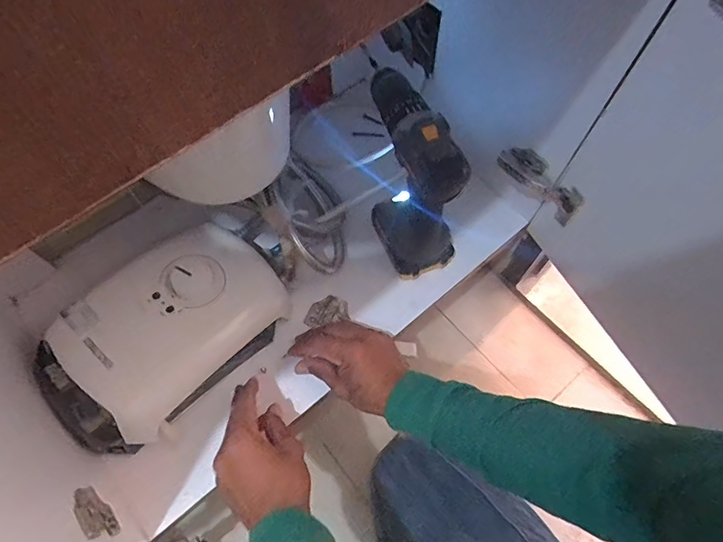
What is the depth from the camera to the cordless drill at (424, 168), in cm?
55.5
